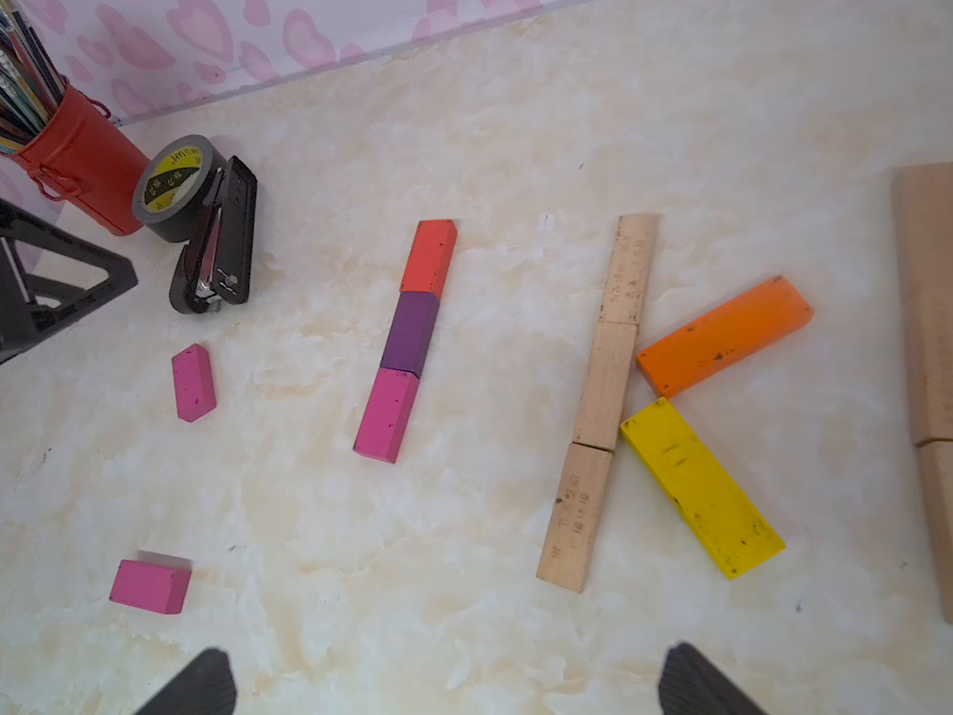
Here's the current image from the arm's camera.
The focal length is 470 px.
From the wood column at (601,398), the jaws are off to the left as seen in the photo.
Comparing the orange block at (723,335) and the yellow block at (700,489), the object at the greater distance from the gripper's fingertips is the orange block.
